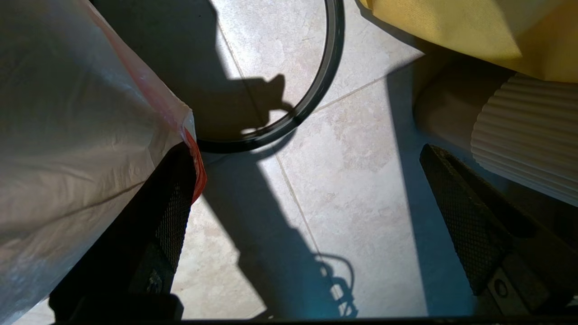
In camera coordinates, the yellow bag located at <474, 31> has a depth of 29 centimetres.
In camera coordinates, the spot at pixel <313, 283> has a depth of 49 centimetres.
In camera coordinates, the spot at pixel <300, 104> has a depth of 35 centimetres.
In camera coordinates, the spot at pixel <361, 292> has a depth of 54 centimetres.
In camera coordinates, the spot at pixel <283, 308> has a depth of 48 centimetres.
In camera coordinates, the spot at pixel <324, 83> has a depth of 34 centimetres.
